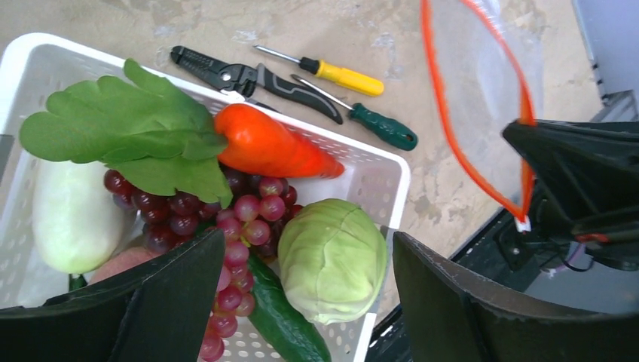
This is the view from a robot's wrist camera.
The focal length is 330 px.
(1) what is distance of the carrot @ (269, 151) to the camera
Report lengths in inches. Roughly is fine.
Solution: 9 in from the camera.
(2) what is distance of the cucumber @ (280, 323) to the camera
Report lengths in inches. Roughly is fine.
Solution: 10 in from the camera.
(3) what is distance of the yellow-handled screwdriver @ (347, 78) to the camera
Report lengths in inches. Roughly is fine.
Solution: 14 in from the camera.
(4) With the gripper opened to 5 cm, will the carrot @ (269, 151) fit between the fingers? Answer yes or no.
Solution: yes
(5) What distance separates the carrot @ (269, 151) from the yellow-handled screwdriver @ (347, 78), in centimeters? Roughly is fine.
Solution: ~17 cm
